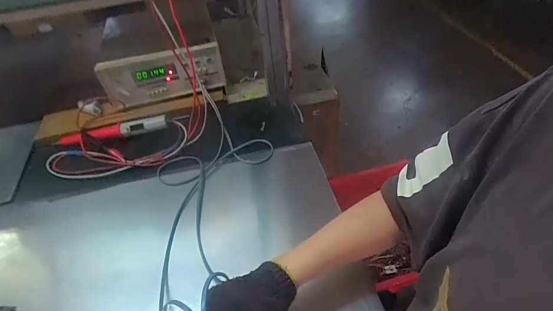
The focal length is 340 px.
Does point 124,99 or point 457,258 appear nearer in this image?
point 457,258

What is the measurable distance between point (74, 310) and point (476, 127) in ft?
2.557

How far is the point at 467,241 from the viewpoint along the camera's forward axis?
11.24 inches

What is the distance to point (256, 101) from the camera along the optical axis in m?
0.913

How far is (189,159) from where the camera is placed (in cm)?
72.7

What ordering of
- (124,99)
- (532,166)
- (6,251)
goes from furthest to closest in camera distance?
(124,99) → (6,251) → (532,166)

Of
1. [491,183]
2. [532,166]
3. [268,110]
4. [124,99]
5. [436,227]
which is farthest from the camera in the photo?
[268,110]

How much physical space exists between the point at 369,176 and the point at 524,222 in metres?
1.084

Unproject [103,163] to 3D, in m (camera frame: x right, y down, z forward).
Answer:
(-0.374, 0.017, 0.723)

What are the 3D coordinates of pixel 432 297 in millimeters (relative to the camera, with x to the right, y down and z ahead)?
(166, 151, 356)

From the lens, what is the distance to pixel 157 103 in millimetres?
829

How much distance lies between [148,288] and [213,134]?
39.2cm

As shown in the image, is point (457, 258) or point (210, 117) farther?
point (210, 117)

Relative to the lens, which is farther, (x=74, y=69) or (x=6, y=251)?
(x=74, y=69)

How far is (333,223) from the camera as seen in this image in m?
0.456

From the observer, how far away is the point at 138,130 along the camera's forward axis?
0.786m

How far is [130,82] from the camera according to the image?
31.42 inches

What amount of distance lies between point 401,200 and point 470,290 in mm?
181

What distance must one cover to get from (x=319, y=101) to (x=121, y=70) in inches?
23.04

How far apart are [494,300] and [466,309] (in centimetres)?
3.0

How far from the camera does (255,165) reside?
2.391 ft

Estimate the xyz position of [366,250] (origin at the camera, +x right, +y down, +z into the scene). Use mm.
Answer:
(121, 128, 450)

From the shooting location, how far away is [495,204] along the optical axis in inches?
10.44
